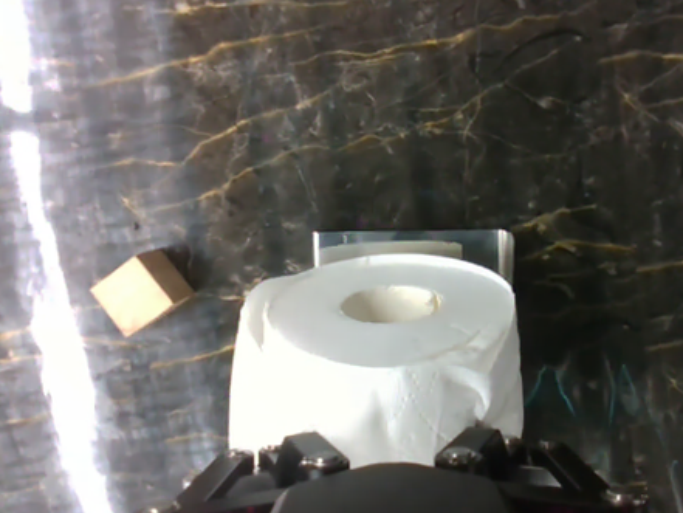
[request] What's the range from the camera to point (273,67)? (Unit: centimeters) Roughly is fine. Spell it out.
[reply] thirty-six centimetres
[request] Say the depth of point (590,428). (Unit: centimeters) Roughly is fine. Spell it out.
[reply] thirty-six centimetres
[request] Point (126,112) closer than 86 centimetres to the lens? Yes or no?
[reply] yes
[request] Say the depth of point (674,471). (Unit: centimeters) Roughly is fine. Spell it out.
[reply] thirty-six centimetres
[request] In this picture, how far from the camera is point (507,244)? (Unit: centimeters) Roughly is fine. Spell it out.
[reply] thirty-four centimetres
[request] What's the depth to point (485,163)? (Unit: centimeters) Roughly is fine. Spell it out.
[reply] thirty-five centimetres
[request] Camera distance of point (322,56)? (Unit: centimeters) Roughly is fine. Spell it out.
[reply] thirty-five centimetres
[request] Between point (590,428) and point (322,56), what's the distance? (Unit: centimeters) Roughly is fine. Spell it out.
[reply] twenty-four centimetres
